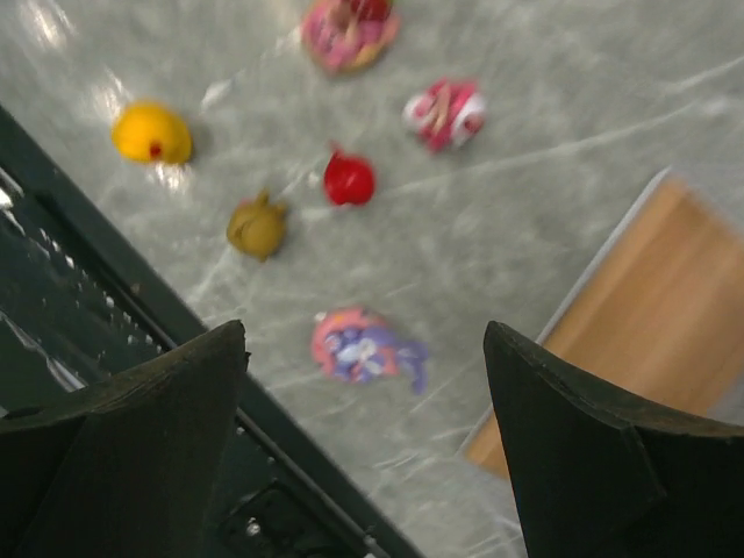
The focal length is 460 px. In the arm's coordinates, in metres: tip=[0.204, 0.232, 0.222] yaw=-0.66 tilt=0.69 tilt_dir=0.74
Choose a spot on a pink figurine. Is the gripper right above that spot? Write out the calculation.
Pink figurine: at (445, 115)
Spot straight below the gripper: (337, 247)
Error right in the picture ≈ 0.069 m
Error up in the picture ≈ 0.091 m
Picture right, in the arm's axes = (cos(yaw), sin(yaw)) = (cos(-0.66), sin(-0.66)) = (0.790, -0.613)
Picture up, in the arm's axes = (-sin(yaw), cos(yaw)) = (0.613, 0.790)
Move = error right × picture right + error up × picture up = 0.069 × (0.790, -0.613) + 0.091 × (0.613, 0.790) = (0.110, 0.030) m
New position = tip + move = (0.204, 0.232) + (0.110, 0.030) = (0.314, 0.262) m
Distance to move = √(0.110² + 0.030²) = 0.114 m
Lined up (within 0.02 m)? 0.114 ≥ 0.02, so no
